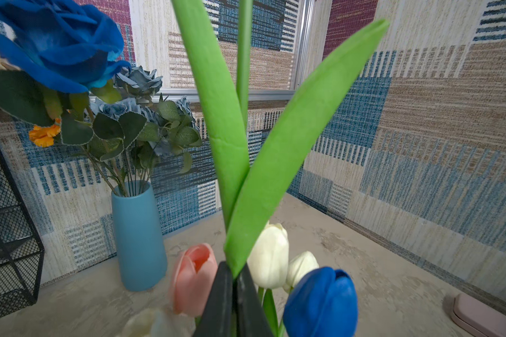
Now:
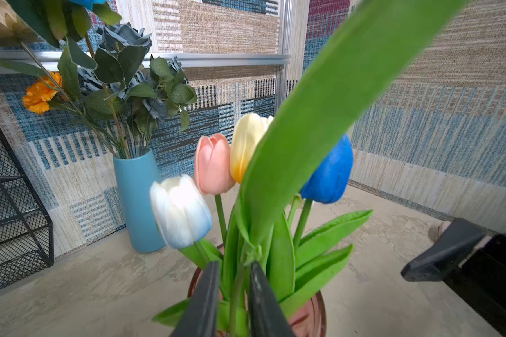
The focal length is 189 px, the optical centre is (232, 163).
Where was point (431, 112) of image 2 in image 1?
[448, 169]
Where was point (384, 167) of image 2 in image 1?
[395, 218]
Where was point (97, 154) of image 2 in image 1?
[99, 181]
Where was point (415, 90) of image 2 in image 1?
[431, 144]
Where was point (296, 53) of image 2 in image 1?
hidden
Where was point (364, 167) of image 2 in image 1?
[373, 214]
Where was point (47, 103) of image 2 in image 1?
[52, 138]
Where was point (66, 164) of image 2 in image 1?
[66, 189]
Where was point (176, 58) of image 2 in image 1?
[184, 99]
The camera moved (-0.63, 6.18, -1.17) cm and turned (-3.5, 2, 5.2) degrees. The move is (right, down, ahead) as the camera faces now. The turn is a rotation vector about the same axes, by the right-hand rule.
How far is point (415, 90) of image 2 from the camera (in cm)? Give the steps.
Same point in image 1: (431, 144)
Lens distortion: small, but non-square pixels can throw off triangulation
Depth ~ 50.3 cm
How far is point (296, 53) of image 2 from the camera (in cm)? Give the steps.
Same point in image 1: hidden, so can't triangulate
Depth ~ 71.8 cm
